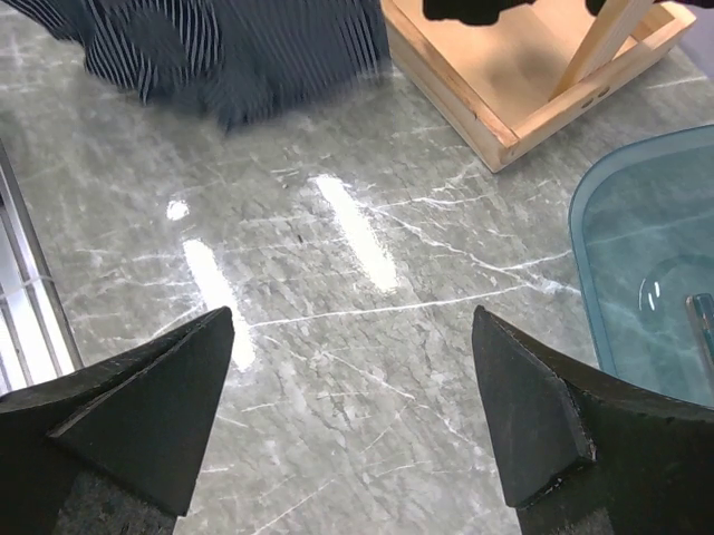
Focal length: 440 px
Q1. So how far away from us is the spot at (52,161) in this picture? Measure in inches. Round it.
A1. About 19 in

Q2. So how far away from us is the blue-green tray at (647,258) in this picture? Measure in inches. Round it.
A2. About 17 in

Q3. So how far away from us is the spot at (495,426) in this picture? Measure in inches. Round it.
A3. About 5 in

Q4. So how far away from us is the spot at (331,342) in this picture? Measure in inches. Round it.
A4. About 16 in

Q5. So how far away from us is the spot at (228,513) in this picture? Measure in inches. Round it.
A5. About 15 in

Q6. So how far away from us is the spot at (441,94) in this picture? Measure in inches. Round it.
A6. About 17 in

